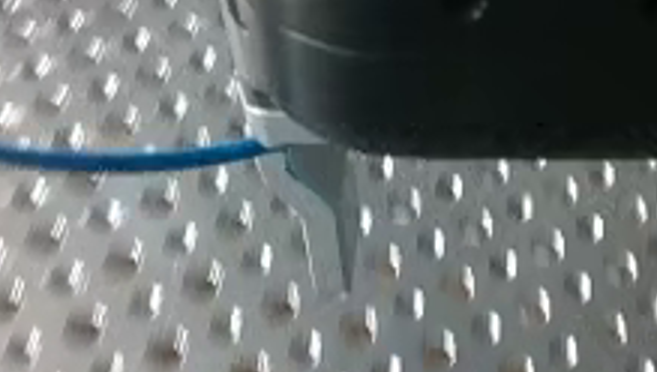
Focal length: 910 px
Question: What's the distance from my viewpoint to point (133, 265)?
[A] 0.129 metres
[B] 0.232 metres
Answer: B

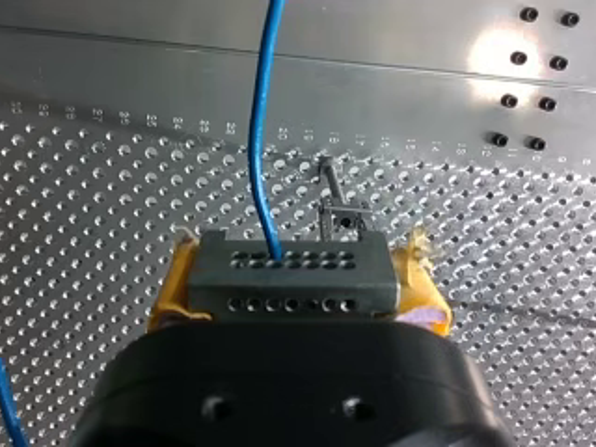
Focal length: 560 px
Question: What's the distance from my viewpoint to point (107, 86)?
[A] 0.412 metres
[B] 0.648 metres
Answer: A

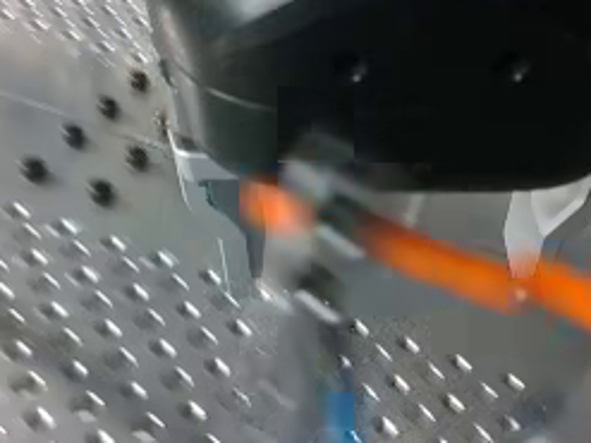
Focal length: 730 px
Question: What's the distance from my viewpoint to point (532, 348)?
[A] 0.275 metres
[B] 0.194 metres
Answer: A

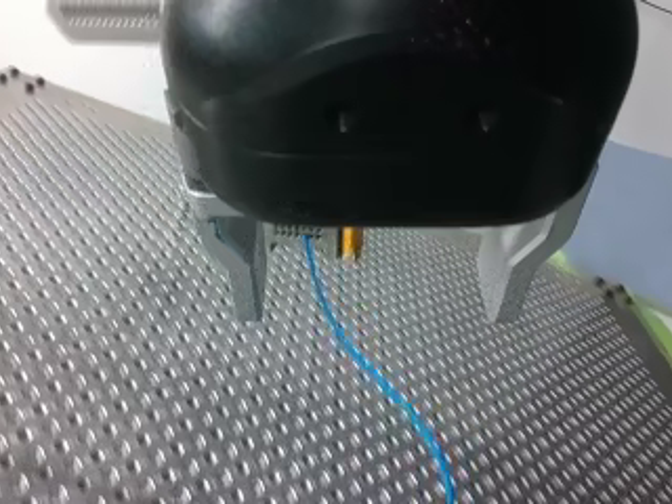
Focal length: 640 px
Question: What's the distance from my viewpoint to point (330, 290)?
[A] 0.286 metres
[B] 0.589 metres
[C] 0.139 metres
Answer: B

